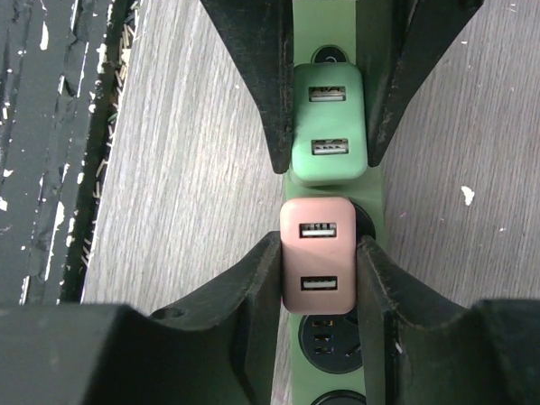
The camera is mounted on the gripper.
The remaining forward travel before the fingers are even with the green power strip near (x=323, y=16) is 0.093 m.
